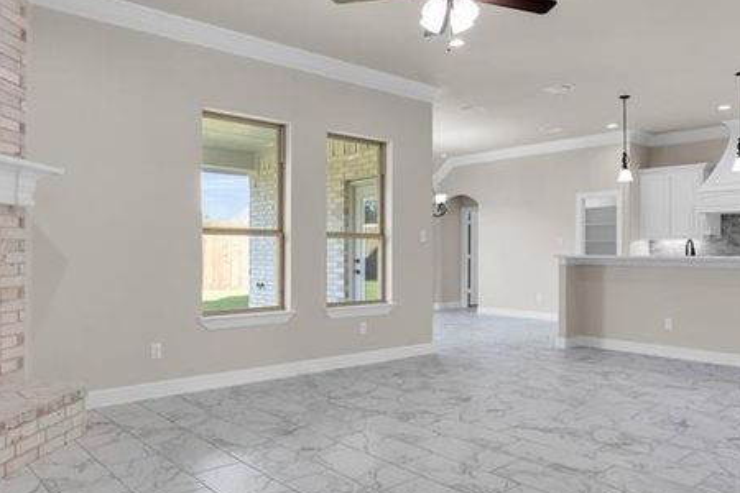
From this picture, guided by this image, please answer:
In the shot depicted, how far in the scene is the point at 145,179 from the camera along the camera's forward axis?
4701 mm

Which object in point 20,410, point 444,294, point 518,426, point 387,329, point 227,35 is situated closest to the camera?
point 20,410

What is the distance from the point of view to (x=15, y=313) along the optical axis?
390cm

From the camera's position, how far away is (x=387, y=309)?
20.9 ft

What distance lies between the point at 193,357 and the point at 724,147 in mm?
7755

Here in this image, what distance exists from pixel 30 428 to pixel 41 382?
704 millimetres

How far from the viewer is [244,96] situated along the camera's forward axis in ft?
17.3

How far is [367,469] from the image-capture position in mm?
3201

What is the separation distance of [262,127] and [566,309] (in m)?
4.11

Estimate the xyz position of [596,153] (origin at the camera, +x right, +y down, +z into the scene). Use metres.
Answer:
(3.59, -1.47, 9.45)

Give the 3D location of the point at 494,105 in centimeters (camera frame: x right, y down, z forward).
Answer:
(158, -177, 759)

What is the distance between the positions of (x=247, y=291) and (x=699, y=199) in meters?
6.39

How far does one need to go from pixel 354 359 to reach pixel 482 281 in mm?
5527

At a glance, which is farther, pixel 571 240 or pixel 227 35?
pixel 571 240

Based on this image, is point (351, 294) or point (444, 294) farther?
point (444, 294)

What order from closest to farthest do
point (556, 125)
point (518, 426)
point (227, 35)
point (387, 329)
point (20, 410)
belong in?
point (20, 410), point (518, 426), point (227, 35), point (387, 329), point (556, 125)

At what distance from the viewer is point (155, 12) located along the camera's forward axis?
4.65 m

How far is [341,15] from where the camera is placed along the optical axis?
4.68 meters

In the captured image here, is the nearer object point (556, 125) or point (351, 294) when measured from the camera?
point (351, 294)

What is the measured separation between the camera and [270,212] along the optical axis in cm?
566

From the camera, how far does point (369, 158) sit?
6.50m

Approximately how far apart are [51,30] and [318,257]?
9.06 ft

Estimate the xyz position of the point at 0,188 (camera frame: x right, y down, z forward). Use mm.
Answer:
(-2124, -338, 3618)
